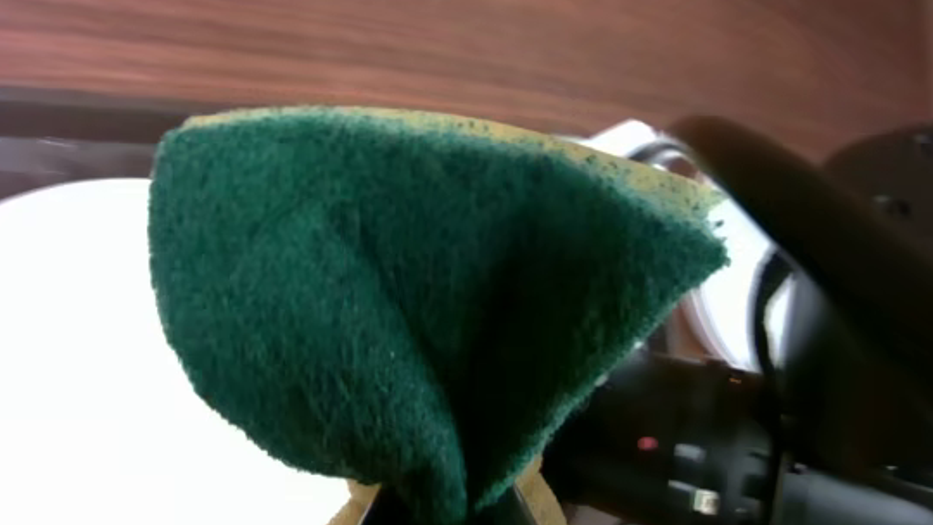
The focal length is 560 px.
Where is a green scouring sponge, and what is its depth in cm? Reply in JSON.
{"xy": [418, 263], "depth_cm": 7.2}
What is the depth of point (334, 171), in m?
0.070
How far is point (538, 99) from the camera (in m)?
0.338
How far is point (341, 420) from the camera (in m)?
0.073
